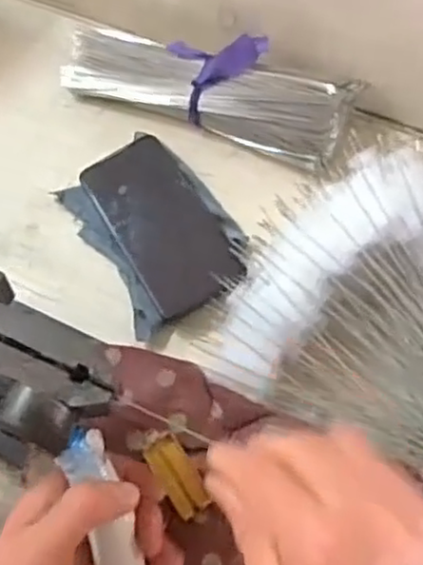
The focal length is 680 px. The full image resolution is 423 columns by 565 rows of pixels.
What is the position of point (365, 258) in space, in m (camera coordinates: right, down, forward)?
(0.112, -0.018, 0.505)

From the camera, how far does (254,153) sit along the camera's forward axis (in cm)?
60.2

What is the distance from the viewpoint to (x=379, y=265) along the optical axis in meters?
0.506

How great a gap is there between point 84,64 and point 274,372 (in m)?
0.335

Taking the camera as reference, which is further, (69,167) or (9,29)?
(9,29)

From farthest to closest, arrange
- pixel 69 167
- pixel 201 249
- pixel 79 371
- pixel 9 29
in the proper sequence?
pixel 9 29 → pixel 69 167 → pixel 201 249 → pixel 79 371

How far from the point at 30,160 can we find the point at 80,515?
362 millimetres

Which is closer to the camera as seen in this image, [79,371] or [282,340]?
[79,371]

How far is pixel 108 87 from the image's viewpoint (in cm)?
61.7

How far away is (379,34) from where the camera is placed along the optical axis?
1.919 feet

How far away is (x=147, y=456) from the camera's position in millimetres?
429

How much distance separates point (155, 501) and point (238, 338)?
0.483ft

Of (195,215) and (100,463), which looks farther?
(195,215)

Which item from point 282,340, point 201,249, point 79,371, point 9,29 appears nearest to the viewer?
point 79,371

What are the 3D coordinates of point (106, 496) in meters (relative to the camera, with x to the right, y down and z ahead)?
(-0.053, 0.107, 0.348)

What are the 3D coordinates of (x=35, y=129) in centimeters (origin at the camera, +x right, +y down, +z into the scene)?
(-16.7, -14.5, 62.5)

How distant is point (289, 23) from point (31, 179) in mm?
269

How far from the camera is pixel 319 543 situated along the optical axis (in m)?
0.259

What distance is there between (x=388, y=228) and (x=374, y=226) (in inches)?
0.41

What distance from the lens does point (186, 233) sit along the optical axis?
543 millimetres

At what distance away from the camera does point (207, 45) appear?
0.613 metres

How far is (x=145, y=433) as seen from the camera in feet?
1.448

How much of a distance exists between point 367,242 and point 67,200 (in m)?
0.255
